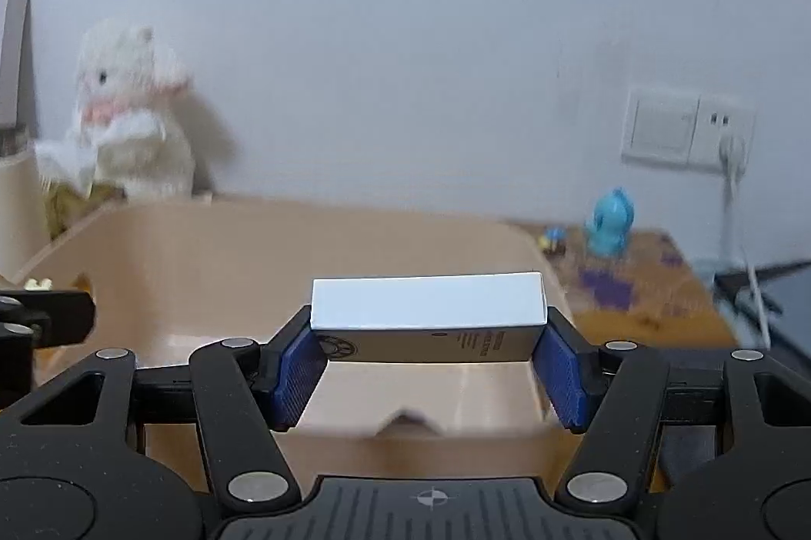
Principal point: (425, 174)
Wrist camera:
Prompt: Estimate where the wall socket is relative to the camera in 3D, returning x, y, z in inches with axes x right, y down, z forward.
Response: 12.4, -2.7, 25.4

